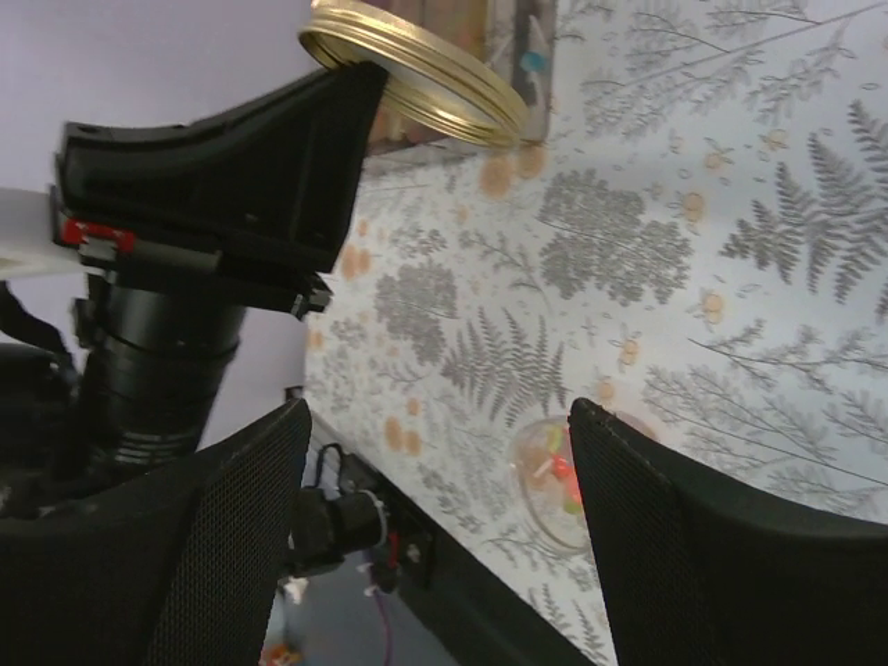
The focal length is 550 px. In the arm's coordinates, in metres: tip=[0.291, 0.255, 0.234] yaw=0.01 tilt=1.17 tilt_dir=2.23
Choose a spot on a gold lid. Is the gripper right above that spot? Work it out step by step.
Gold lid: pixel (439, 86)
Going straight down, the gripper lands at: (795, 366)
Gap right in the picture ≈ -0.022 m
Gap up in the picture ≈ 0.097 m
Picture right, in the arm's axes = (cos(yaw), sin(yaw)) = (cos(0.01), sin(0.01)) = (1.000, 0.010)
Picture up, in the arm's axes = (-sin(yaw), cos(yaw)) = (-0.010, 1.000)
Move = gap right × picture right + gap up × picture up = -0.022 × (1.000, 0.010) + 0.097 × (-0.010, 1.000) = (-0.023, 0.097) m
Goal = tip + move = (0.291, 0.255) + (-0.023, 0.097) = (0.268, 0.352) m
Length of the move = √((-0.023)² + 0.097²) = 0.100 m
Lined up (within 0.02 m)? 0.100 ≥ 0.02, so no
